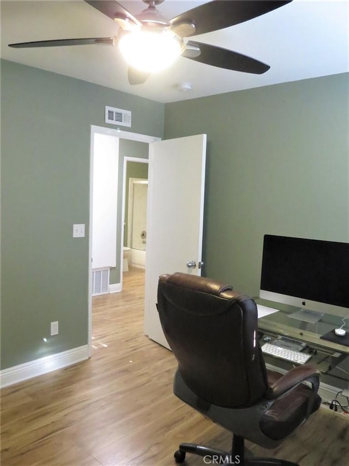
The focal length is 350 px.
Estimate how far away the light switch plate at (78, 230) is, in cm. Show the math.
Opposite edges: (78, 224), (78, 238)
Actual span ~ 12.5 cm
Apparent span = 238 - 224 = 14 px
Depth = focal length * actual span / apparent span = 350 * 12.5 / 14 = 312.5 cm
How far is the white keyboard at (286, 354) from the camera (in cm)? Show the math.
Opposite edges: (261, 347), (308, 360)
Actual span ~ 29.2 cm
Apparent span = sqrt((308 - 261)**2 + (360 - 347)**2) = 49 px
Depth = focal length * actual span / apparent span = 350 * 29.2 / 49 = 208.6 cm
